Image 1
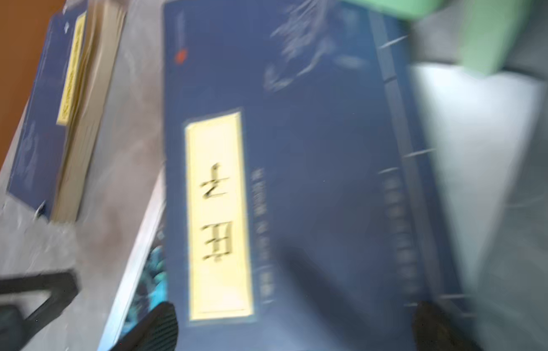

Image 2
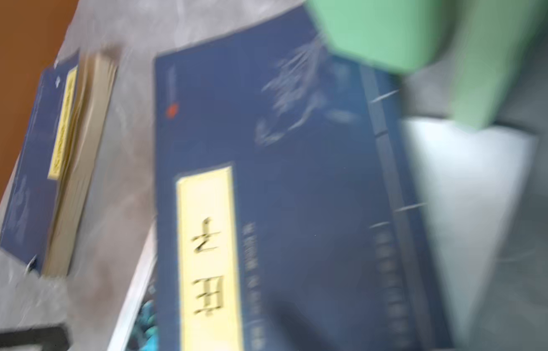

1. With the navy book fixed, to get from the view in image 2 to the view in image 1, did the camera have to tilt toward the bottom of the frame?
yes
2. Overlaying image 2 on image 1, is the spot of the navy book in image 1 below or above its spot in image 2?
above
